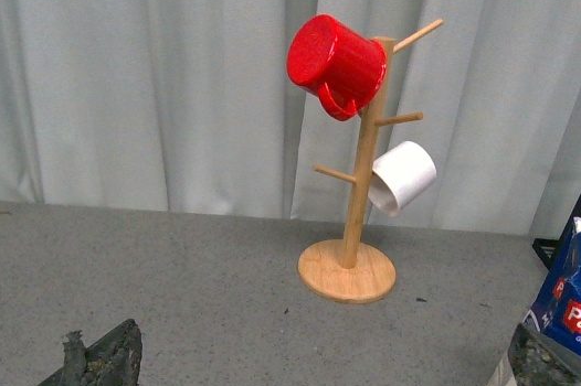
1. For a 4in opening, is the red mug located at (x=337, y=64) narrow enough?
Yes
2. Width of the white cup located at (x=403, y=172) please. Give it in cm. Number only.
6.3
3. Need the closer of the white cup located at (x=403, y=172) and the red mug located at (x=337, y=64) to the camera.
red mug
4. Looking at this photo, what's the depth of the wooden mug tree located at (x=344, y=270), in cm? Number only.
58.3
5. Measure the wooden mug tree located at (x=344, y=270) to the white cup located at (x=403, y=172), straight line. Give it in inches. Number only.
5.9
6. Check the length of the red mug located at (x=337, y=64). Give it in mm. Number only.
94
